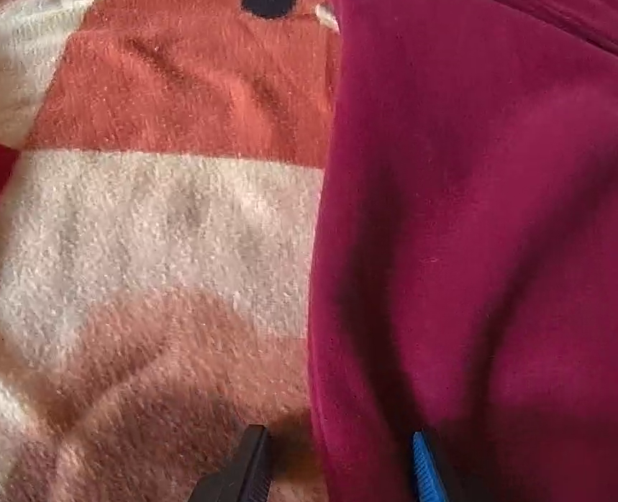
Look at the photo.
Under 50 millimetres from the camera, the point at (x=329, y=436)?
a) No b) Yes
a

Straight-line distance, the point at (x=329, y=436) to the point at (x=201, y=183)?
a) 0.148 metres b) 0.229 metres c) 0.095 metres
c

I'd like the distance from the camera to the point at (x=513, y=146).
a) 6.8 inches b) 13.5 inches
a

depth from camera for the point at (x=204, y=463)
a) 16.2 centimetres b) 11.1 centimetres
b

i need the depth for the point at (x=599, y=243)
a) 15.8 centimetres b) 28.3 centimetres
a

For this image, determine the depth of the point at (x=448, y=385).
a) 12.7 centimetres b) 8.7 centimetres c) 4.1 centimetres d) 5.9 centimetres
a

